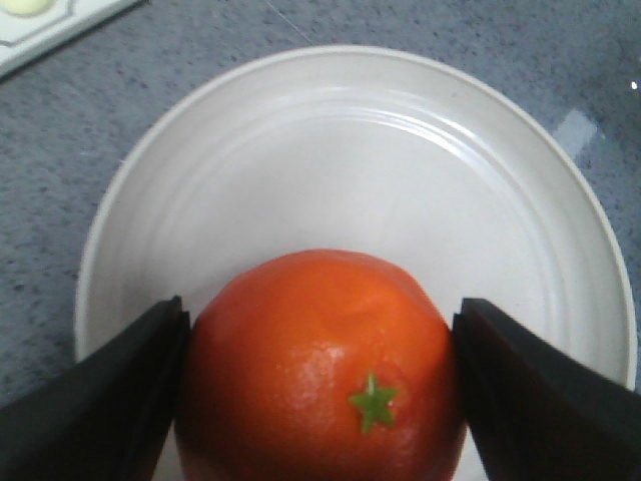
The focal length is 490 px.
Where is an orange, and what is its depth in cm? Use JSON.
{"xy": [321, 366], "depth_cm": 8.8}
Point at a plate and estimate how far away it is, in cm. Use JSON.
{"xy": [401, 170], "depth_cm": 22.0}
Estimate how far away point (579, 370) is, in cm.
7.9
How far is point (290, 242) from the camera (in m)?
0.20
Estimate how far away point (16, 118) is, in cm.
19.5
